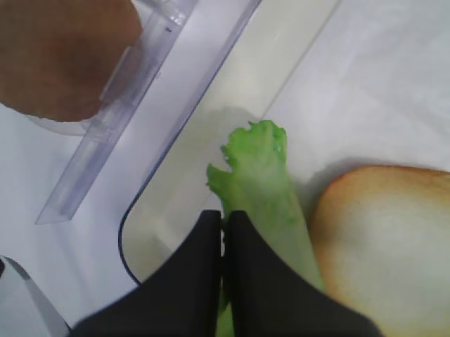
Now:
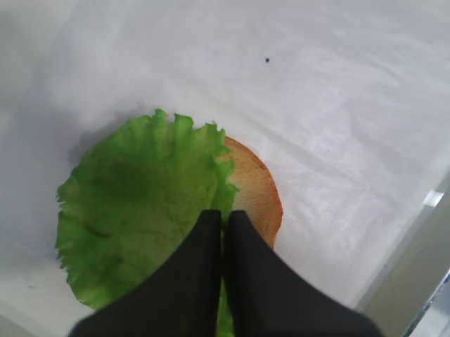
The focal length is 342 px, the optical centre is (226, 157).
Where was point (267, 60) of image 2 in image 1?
out of view
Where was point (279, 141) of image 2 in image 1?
out of view
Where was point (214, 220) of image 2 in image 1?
on the gripper
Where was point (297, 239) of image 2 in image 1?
out of view
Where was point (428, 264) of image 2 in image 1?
out of view
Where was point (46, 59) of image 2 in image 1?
[278, 92]
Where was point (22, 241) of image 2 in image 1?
hidden
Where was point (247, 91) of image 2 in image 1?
out of view
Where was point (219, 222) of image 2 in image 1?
on the gripper
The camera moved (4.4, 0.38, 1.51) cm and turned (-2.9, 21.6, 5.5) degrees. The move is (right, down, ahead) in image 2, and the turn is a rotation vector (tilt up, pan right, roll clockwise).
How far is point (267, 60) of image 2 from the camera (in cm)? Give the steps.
Match in image 1: out of view, so can't triangulate
Depth ≈ 17.5 cm
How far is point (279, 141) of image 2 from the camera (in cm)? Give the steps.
Match in image 1: out of view, so can't triangulate
Depth ≈ 17.7 cm
